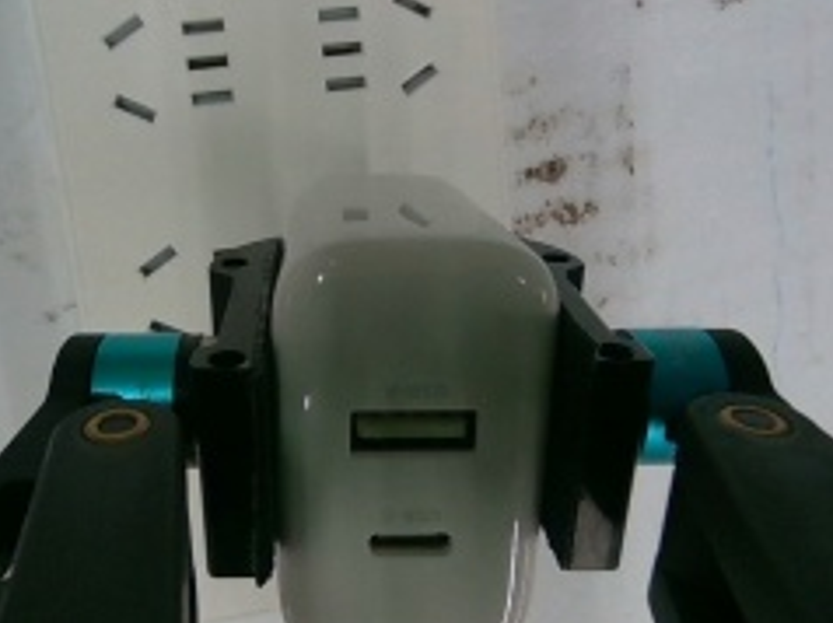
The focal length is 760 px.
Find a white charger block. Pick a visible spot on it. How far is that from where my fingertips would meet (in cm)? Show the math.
Where the fingertips would meet: at (374, 348), depth ≈ 11.2 cm
White charger block: at (414, 295), depth ≈ 8.4 cm
Forward = object depth − fingertip depth = 8.4 − 11.2 = -2.8 cm
Right of the fingertips ≈ 0.2 cm
Down from the fingertips ≈ -0.7 cm
Distance = √(forward² + right² + down²) = √((-2.8)² + 0.2² + (-0.7)²) = 2.9 cm
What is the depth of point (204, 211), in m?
0.144
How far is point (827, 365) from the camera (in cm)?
20.0
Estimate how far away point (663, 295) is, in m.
0.190
